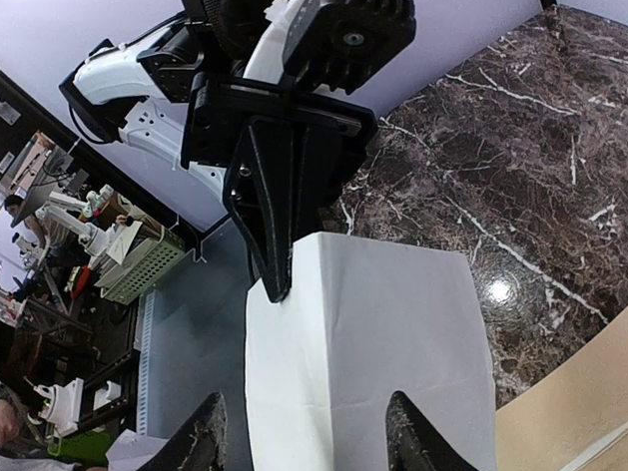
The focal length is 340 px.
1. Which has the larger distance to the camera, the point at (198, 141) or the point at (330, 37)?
point at (198, 141)
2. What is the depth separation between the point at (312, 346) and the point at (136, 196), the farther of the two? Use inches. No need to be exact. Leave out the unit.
21
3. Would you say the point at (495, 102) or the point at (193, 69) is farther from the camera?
point at (495, 102)
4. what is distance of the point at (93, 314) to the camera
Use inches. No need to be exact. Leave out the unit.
120
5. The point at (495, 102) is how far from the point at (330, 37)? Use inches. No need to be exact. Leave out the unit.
20
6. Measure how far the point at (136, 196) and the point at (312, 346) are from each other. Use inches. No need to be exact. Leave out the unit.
26
